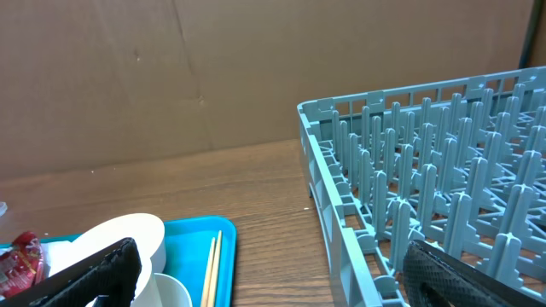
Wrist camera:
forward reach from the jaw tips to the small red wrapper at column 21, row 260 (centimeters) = 17.8
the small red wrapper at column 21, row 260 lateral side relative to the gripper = left
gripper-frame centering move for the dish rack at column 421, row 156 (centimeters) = right: 20.4 and down: 9.0
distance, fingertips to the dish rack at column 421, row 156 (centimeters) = 34.9
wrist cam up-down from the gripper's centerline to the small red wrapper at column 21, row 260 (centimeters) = down: 19.0
